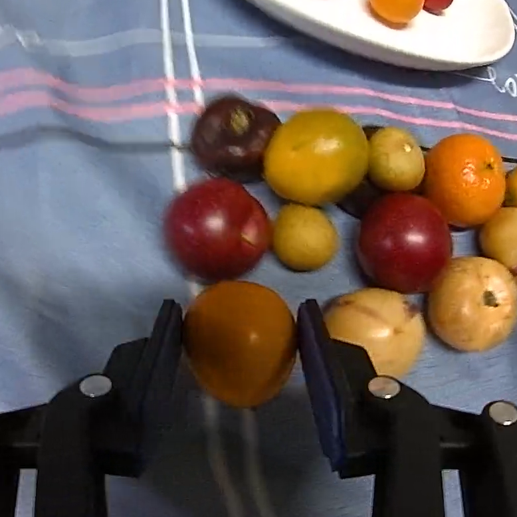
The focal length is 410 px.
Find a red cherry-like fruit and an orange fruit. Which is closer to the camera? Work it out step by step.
Red cherry-like fruit: pixel (217, 229), depth: about 13.9 cm
Orange fruit: pixel (464, 181), depth: about 16.6 cm
Depths: 13.9 < 16.6
Answer: red cherry-like fruit
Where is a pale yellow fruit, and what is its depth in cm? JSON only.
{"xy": [376, 319], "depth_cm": 13.7}
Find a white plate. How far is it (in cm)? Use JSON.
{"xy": [476, 28], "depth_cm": 25.9}
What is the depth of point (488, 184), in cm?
16.5
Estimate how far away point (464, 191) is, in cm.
16.6
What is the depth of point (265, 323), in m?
0.111
